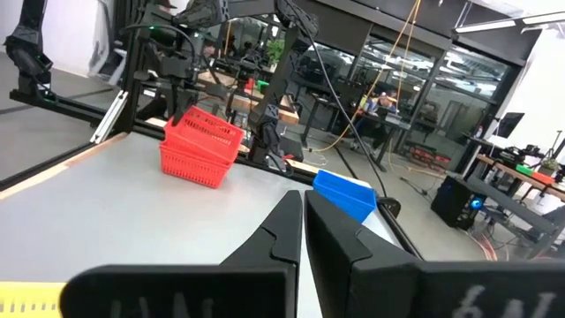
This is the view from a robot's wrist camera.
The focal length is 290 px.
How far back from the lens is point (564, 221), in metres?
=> Close to 2.402 m.
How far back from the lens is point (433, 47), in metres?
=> Close to 3.790 m.
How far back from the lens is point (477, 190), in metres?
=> Close to 2.944 m.
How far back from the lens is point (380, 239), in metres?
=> Close to 0.067 m.
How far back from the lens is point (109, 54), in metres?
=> Close to 3.342 m.
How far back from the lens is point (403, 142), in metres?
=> Close to 4.317 m.
